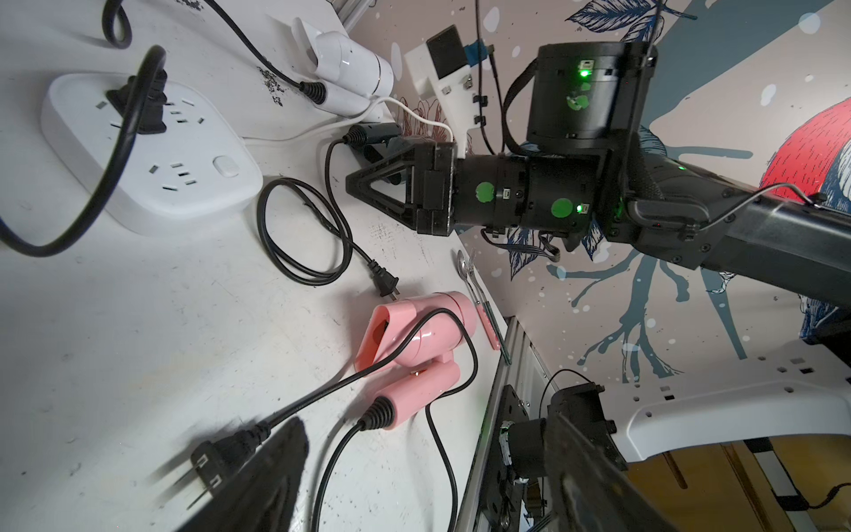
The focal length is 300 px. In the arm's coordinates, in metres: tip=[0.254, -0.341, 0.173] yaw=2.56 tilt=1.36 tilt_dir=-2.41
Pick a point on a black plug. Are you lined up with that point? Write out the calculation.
Black plug: pixel (220, 459)
Where the gripper would land if lowered vertically: (208, 491)
Gap right in the picture: about -0.007 m (measured parallel to the ground, though from here the point appears right of the landing spot)
Gap up in the picture: about 0.011 m
Picture right, in the arm's axes = (cos(yaw), sin(yaw)) = (cos(2.56), sin(2.56)) = (-0.836, 0.549)
Picture up, in the arm's axes = (-sin(yaw), cos(yaw)) = (-0.549, -0.836)
Move = gap right * picture right + gap up * picture up = -0.007 * (-0.836, 0.549) + 0.011 * (-0.549, -0.836) = (0.000, -0.013) m
Goal = tip + move = (0.254, -0.341) + (0.000, -0.013) = (0.254, -0.354) m
Distance to move = sqrt(0.000^2 + (-0.013)^2) = 0.013 m
Lined up (within 0.02 m)? 0.013 < 0.02, so yes
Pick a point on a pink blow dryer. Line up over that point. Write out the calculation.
Pink blow dryer: pixel (427, 355)
Where the gripper would land if lowered vertically: (208, 491)
Gap right in the picture: about 0.139 m
Gap up in the picture: about 0.116 m
Picture right, in the arm's axes = (cos(yaw), sin(yaw)) = (cos(2.56), sin(2.56)) = (-0.836, 0.549)
Picture up, in the arm's axes = (-sin(yaw), cos(yaw)) = (-0.549, -0.836)
Move = gap right * picture right + gap up * picture up = 0.139 * (-0.836, 0.549) + 0.116 * (-0.549, -0.836) = (-0.180, -0.021) m
Goal = tip + move = (0.254, -0.341) + (-0.180, -0.021) = (0.074, -0.362) m
Distance to move = sqrt((-0.180)^2 + (-0.021)^2) = 0.181 m
Already lined up (within 0.02 m)? 0.181 >= 0.02, so no
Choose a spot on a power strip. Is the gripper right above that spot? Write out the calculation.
Power strip: pixel (193, 176)
Where the gripper would land if lowered vertically: (208, 491)
Gap right in the picture: about -0.097 m
Gap up in the picture: about 0.151 m
Picture right, in the arm's axes = (cos(yaw), sin(yaw)) = (cos(2.56), sin(2.56)) = (-0.836, 0.549)
Picture up, in the arm's axes = (-sin(yaw), cos(yaw)) = (-0.549, -0.836)
Move = gap right * picture right + gap up * picture up = -0.097 * (-0.836, 0.549) + 0.151 * (-0.549, -0.836) = (-0.002, -0.179) m
Goal = tip + move = (0.254, -0.341) + (-0.002, -0.179) = (0.252, -0.520) m
Distance to move = sqrt((-0.002)^2 + (-0.179)^2) = 0.179 m
Lined up (within 0.02 m)? 0.179 >= 0.02, so no
